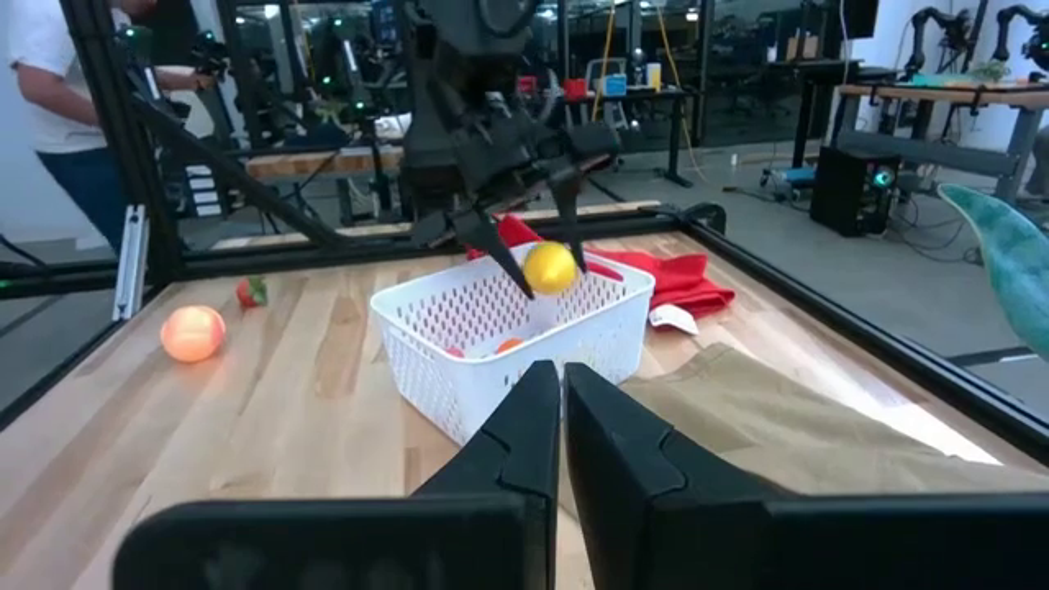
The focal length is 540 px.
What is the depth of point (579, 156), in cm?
41.6
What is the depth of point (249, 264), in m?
0.725
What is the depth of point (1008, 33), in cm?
285.0
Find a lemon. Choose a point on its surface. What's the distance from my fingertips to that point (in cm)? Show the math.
Where the fingertips would meet: pixel (574, 384), depth ≈ 10.9 cm
Lemon: pixel (551, 267), depth ≈ 42.0 cm
Ahead = object depth - fingertip depth = 42.0 - 10.9 = 31.1 cm
Right of the fingertips ≈ 1.2 cm
Down from the fingertips ≈ -3.8 cm
Total distance = sqrt(ahead^2 + right^2 + down^2) = sqrt(31.1^2 + 1.2^2 + (-3.8)^2) = 31.4 cm
